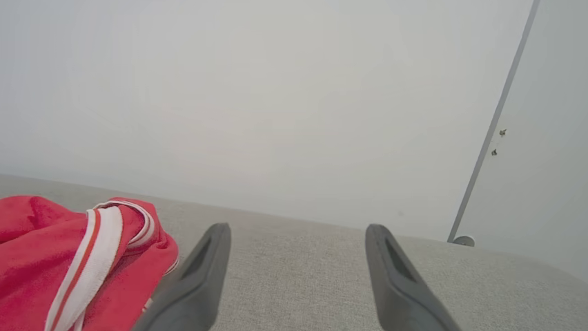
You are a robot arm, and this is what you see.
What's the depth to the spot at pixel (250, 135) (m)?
0.605
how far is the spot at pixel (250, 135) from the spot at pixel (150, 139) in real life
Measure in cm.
18.4
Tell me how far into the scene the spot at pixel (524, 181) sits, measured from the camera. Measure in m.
0.654
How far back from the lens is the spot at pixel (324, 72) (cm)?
55.5
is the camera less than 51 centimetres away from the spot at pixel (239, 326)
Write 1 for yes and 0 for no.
1
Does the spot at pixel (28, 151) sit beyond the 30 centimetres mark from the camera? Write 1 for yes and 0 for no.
1
